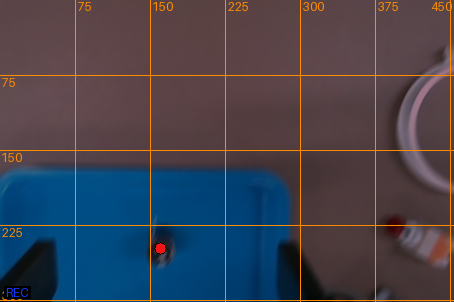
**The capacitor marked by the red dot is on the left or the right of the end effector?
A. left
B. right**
A

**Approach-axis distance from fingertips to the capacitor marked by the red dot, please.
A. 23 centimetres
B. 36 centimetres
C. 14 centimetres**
A

